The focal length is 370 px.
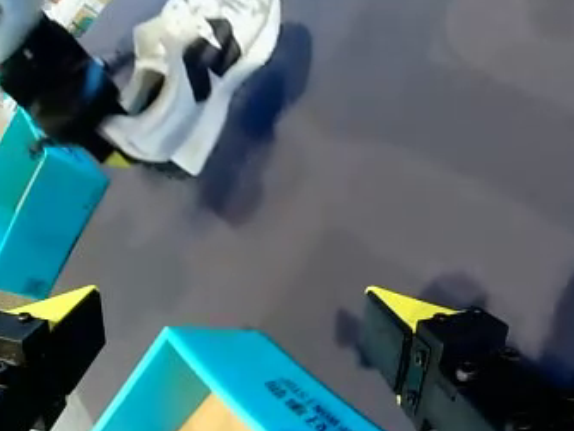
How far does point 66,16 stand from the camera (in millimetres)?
1410

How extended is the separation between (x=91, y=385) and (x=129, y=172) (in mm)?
382

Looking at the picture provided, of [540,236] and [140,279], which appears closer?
[540,236]

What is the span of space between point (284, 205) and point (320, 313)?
0.136 metres

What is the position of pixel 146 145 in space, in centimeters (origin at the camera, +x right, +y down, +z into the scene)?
(-13.8, -6.8, 33.6)

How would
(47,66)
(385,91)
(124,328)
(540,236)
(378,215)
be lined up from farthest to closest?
(124,328) → (385,91) → (378,215) → (540,236) → (47,66)

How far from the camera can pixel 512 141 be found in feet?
1.062

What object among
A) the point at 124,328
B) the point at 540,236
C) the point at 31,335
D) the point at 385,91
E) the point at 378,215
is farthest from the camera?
the point at 124,328

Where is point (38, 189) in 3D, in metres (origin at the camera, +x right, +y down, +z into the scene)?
(-0.414, -0.030, 0.508)

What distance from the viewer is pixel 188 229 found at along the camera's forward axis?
49.2 cm

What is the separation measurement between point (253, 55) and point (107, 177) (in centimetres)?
40.7

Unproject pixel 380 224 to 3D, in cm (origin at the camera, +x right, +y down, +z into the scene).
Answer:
(9.8, 1.1, 37.3)

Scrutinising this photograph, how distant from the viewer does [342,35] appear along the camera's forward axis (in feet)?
1.515

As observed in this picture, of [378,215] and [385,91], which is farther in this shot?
[385,91]

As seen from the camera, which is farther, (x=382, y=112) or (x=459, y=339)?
(x=382, y=112)

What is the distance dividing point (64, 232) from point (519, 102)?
0.734 m

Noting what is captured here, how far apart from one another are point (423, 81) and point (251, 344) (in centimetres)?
34.7

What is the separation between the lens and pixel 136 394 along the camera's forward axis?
0.956 feet

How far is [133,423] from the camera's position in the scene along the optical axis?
1.028 feet

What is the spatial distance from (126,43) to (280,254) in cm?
70.2

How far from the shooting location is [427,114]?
37.8 centimetres

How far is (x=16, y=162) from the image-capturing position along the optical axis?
2.450 ft

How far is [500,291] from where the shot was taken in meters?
0.298
